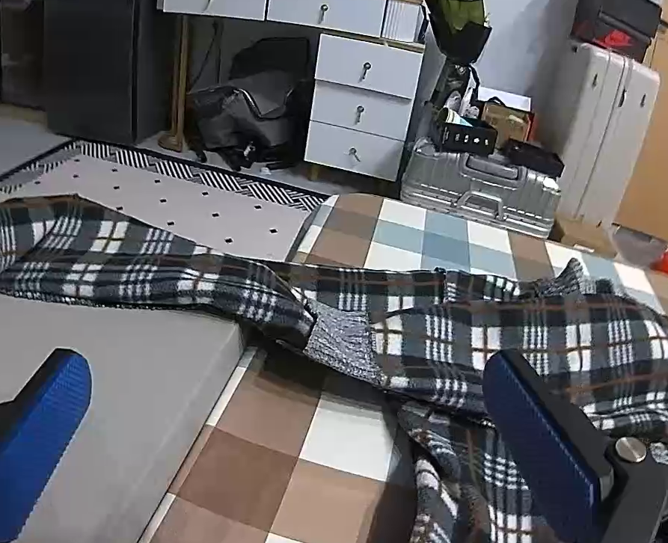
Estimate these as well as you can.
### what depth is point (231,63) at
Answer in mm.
1771 millimetres

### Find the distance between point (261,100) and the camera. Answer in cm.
155.4 centimetres

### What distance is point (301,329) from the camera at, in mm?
331 millimetres

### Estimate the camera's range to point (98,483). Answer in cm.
21.0 centimetres

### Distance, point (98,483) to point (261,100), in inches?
60.3 inches

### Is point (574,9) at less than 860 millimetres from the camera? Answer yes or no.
No

